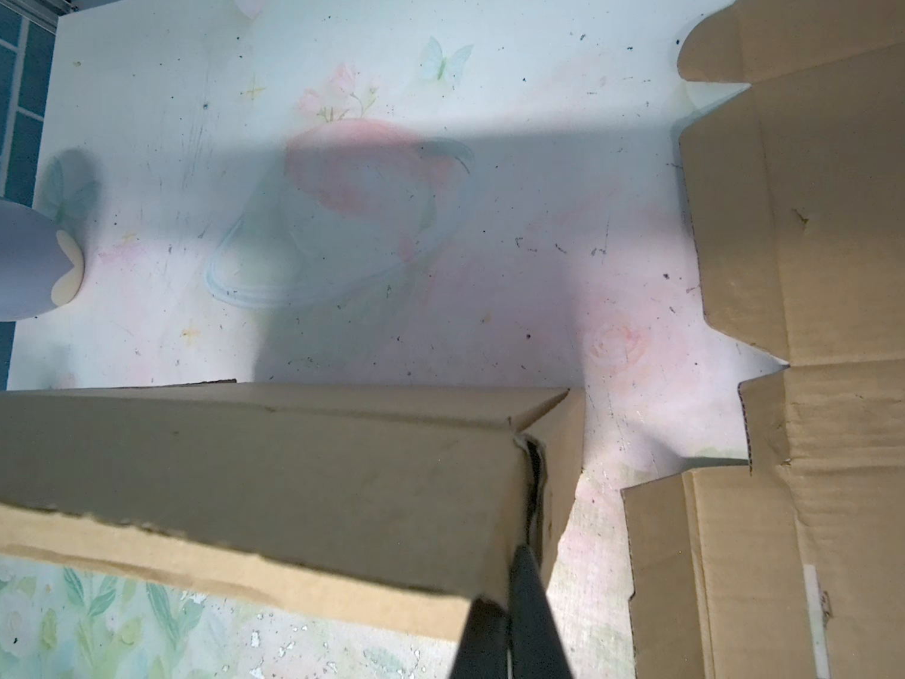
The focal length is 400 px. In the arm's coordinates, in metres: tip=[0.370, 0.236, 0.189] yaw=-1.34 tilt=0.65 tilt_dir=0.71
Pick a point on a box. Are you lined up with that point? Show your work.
Box: pixel (879, 174)
Where the gripper would land if lowered straight down: (592, 449)
Gap right in the picture ≈ 0.160 m
Gap up in the picture ≈ 0.147 m
Picture right, in the arm's axes = (cos(yaw), sin(yaw)) = (cos(-1.34), sin(-1.34)) = (0.229, -0.973)
Picture up, in the arm's axes = (-sin(yaw), cos(yaw)) = (0.973, 0.229)
Move = gap right × picture right + gap up × picture up = 0.160 × (0.229, -0.973) + 0.147 × (0.973, 0.229) = (0.180, -0.122) m
Goal = tip + move = (0.370, 0.236) + (0.180, -0.122) = (0.550, 0.114) m
Length of the move = √(0.180² + (-0.122)²) = 0.217 m
Lined up (within 0.02 m)? 0.217 ≥ 0.02, so no
